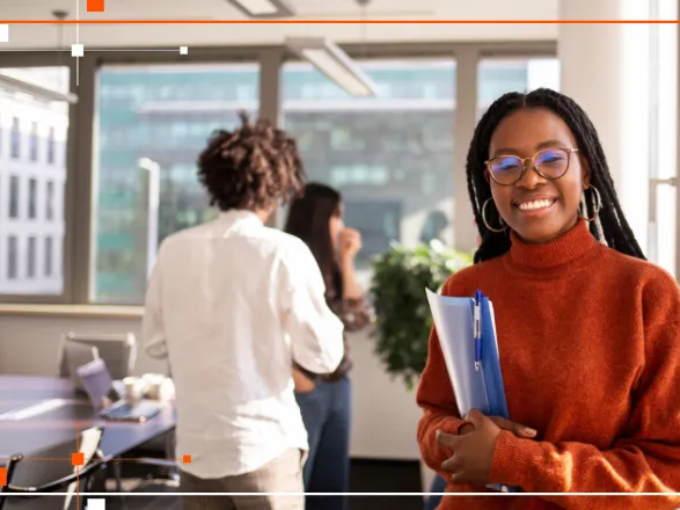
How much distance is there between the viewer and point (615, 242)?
90cm

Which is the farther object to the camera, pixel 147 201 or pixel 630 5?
pixel 147 201

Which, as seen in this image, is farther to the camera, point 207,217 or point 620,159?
point 207,217

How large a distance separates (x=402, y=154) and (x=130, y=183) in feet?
4.91

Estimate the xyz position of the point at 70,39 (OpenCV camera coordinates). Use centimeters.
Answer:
(-44, -35, 133)

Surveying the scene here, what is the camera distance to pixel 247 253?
1493mm

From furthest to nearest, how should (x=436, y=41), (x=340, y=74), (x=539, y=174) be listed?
(x=436, y=41) > (x=340, y=74) > (x=539, y=174)

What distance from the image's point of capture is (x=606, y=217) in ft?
2.95

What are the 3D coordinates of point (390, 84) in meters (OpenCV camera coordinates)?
(0.28, -0.95, 4.48)

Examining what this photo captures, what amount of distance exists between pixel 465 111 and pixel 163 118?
1585 mm

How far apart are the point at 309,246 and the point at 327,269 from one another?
88 mm

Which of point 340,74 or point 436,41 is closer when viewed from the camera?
point 340,74

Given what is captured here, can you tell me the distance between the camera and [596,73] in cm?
152

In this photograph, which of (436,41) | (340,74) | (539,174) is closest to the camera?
(539,174)

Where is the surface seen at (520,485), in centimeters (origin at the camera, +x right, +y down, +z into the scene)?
(19, 24, 82)

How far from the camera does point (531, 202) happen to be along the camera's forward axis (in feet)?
2.81

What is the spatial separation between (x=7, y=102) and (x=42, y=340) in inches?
19.4

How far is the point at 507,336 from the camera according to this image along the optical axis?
2.86 feet

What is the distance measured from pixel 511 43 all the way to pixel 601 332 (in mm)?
3392

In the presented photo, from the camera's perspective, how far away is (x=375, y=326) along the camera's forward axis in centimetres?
371

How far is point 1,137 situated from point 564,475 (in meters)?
1.11

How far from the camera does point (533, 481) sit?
2.64ft

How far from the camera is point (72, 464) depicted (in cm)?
173
